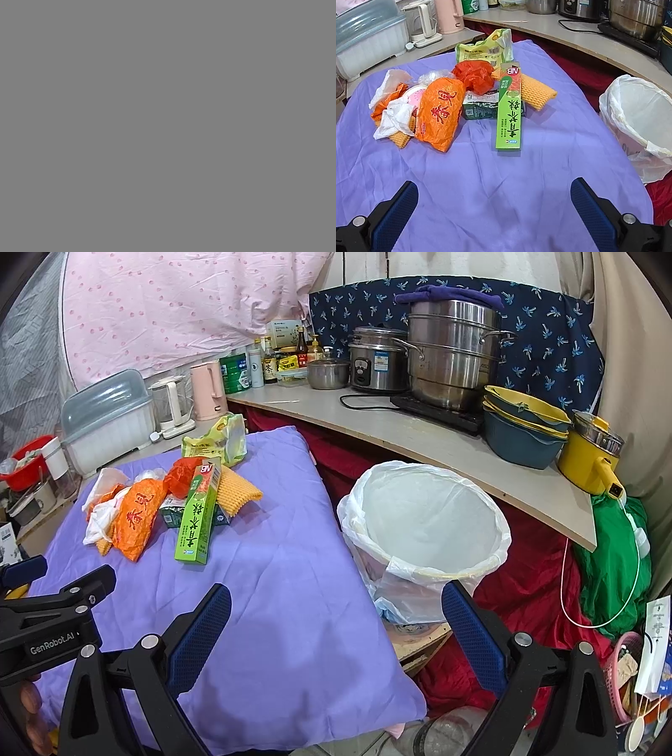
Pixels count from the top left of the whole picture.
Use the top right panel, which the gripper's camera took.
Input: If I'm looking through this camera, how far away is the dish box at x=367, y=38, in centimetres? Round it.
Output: Around 59 cm.
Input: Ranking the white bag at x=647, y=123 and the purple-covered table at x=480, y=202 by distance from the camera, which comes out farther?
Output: That's the white bag.
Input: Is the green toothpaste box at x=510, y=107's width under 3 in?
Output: Yes.
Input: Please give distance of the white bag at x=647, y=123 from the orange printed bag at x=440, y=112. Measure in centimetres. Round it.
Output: Roughly 57 cm in a straight line.
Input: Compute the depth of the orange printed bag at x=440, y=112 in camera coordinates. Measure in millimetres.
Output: It's about 320 mm away.
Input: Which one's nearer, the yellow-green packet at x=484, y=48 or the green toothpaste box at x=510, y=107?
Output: That's the green toothpaste box.
